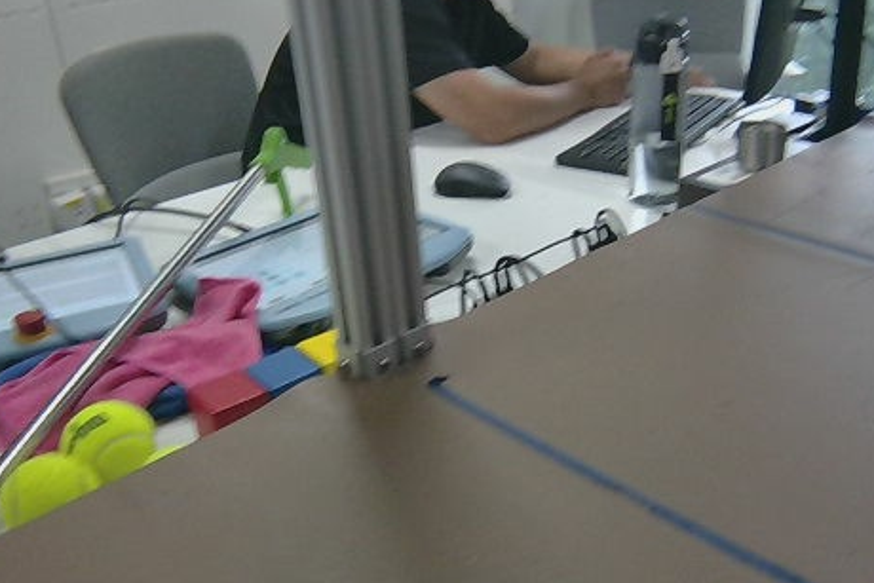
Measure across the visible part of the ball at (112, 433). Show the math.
Real size ≈ 5.9 cm
Endpoints: (91, 465), (133, 405)
Size in the image = √((133 − 91)² + (465 − 405)²) = 73 px
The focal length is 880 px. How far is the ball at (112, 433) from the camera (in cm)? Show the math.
Distance = focal length × real size / size in the image = 880 × 5.9 / 73 = 71.1 cm
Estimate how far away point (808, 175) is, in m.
1.122
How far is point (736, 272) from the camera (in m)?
0.848
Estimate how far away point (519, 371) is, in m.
0.692
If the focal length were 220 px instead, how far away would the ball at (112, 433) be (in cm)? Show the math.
Distance = focal length × real size / size in the image = 220 × 5.9 / 73 = 17.8 cm
